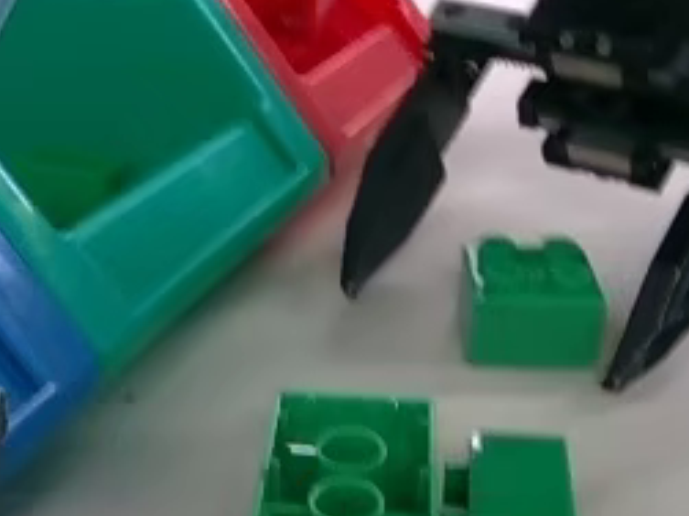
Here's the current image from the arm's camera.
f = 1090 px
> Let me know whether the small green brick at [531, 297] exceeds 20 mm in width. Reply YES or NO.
YES
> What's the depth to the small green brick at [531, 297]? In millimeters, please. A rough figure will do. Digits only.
257
